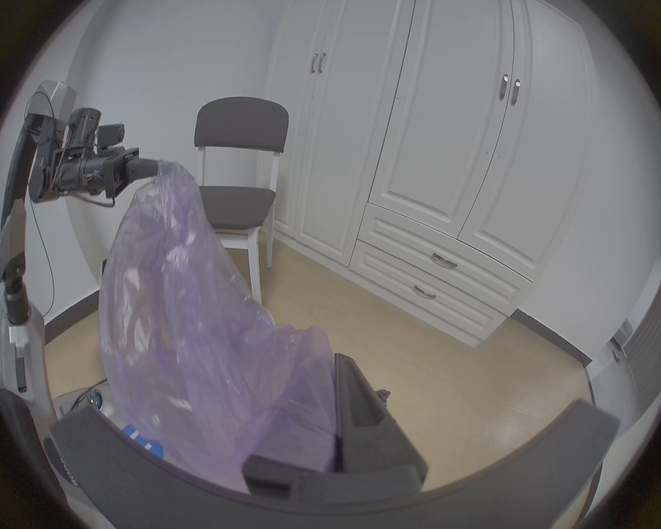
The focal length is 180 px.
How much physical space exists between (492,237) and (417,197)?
0.33m

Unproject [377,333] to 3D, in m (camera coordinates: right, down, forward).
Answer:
(0.205, 0.299, 0.740)

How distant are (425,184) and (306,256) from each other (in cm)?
77.5

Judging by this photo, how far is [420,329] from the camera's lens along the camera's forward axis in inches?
31.10

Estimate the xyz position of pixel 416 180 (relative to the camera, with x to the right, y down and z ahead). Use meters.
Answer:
(0.326, -0.320, 0.605)

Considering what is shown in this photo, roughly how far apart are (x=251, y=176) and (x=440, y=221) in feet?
3.90

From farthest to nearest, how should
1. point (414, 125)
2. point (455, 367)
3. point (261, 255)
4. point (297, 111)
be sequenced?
point (261, 255) → point (297, 111) → point (455, 367) → point (414, 125)

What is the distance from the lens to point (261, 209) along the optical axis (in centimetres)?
49.0

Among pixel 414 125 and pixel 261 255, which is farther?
pixel 261 255

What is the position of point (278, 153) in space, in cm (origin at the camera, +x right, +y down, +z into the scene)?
(-21.4, -45.4, 64.0)

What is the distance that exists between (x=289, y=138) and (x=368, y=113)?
45.1cm

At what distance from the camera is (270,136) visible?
1.908 ft

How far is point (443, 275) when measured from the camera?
67.8cm

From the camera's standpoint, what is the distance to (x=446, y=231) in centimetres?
61.6

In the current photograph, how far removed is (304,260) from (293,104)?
0.88 m

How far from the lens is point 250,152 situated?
0.96 meters

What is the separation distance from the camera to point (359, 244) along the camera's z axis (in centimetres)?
86.0

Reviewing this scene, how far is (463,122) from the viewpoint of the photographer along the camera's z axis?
0.42m

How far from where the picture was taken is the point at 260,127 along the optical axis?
0.56 metres

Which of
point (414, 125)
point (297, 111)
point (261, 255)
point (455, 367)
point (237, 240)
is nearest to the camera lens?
point (237, 240)

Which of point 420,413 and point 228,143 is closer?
point 420,413

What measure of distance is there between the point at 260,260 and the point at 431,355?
3.306 ft

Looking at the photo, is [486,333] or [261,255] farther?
[261,255]
